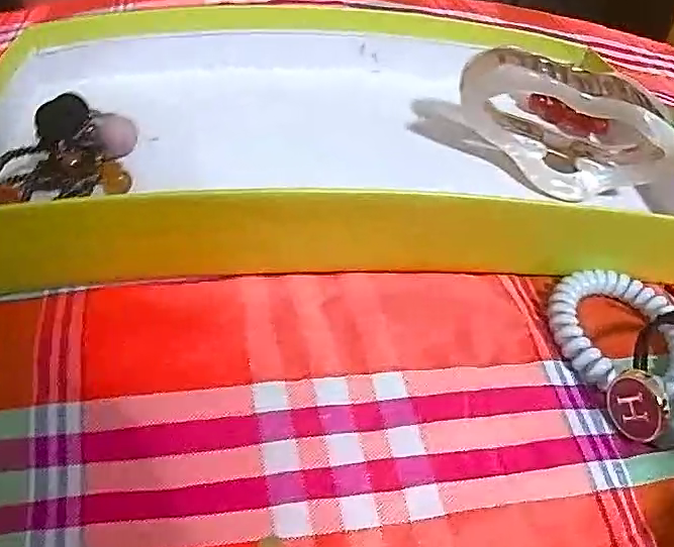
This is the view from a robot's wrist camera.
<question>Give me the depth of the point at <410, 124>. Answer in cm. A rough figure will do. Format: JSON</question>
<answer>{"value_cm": 26}</answer>
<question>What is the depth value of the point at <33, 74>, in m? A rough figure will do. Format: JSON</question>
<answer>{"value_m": 0.26}</answer>
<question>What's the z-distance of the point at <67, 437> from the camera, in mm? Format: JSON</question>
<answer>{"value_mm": 139}</answer>
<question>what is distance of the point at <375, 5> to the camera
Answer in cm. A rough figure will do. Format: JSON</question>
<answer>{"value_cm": 38}</answer>
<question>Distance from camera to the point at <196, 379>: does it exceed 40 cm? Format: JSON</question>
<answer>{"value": false}</answer>
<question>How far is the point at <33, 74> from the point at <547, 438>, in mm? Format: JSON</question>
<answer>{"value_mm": 262}</answer>
